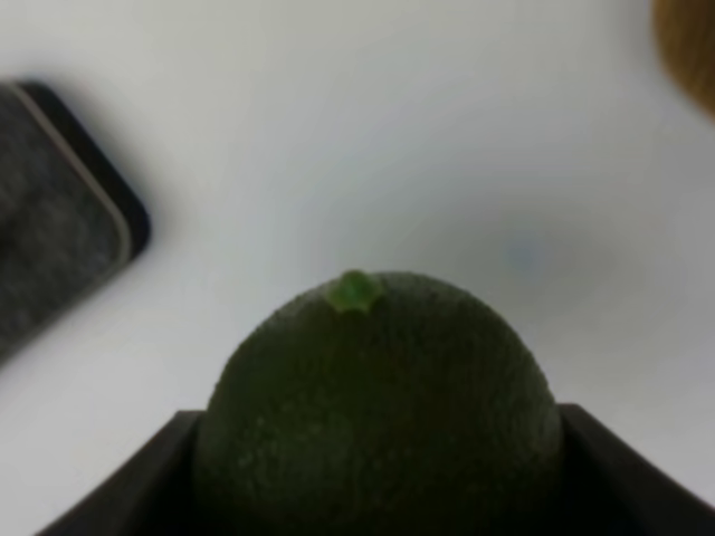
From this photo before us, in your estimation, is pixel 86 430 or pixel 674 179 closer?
pixel 674 179

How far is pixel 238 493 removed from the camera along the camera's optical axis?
8.6cm

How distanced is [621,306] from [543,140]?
1.78 inches

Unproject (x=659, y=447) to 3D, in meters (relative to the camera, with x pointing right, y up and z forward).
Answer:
(0.078, -0.044, 0.174)

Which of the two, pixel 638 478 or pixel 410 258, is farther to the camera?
pixel 410 258

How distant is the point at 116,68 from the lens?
0.163m

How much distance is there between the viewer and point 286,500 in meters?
0.082

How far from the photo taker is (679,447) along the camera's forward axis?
17.4 cm

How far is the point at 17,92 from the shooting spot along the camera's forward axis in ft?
0.502

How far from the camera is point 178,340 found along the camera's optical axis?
0.184 meters

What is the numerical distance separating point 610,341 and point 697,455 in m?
0.039

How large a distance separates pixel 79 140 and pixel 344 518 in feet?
0.394

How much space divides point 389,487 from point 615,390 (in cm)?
10.9

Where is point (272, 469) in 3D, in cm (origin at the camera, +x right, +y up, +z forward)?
(-1.0, -2.4, 8.4)

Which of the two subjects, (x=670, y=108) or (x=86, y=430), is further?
(x=86, y=430)

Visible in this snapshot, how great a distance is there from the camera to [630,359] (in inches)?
6.63

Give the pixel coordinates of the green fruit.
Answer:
(379, 390)

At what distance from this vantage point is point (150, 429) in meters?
0.108
